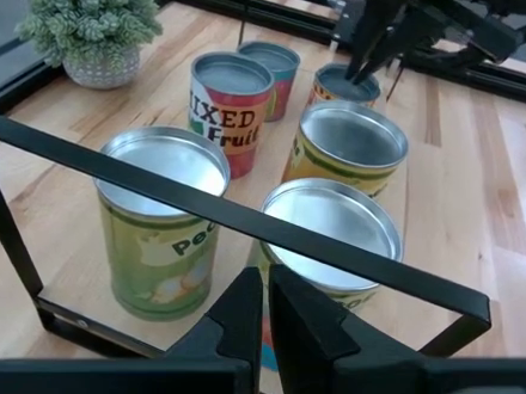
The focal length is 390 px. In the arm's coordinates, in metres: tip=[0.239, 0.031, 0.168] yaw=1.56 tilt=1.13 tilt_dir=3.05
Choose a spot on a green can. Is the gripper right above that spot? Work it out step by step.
Green can: pixel (165, 223)
Where the gripper would land: below the picture
Error right in the picture ≈ -0.033 m
Error up in the picture ≈ 0.059 m
Picture right, in the arm's axes = (cos(yaw), sin(yaw)) = (cos(1.56), sin(1.56)) = (0.011, 1.000)
Picture up, in the arm's axes = (-sin(yaw), cos(yaw)) = (-1.000, 0.011)
Move = error right × picture right + error up × picture up = -0.033 × (0.011, 1.000) + 0.059 × (-1.000, 0.011) = (-0.059, -0.032) m
Goal = tip + move = (0.239, 0.031) + (-0.059, -0.032) = (0.180, -0.001) m
Distance to move = √((-0.059)² + (-0.032)²) = 0.067 m
Lined up (within 0.02 m)? 0.067 ≥ 0.02, so no
